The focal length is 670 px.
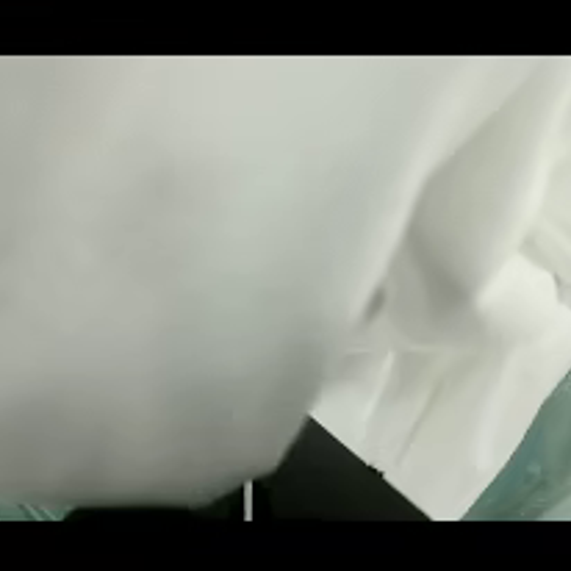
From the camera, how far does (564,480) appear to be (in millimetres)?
532

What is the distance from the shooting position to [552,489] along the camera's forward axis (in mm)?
517

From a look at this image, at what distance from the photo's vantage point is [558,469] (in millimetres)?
509

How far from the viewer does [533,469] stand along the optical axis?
18.44 inches

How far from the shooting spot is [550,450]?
480 millimetres

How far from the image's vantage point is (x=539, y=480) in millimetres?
486
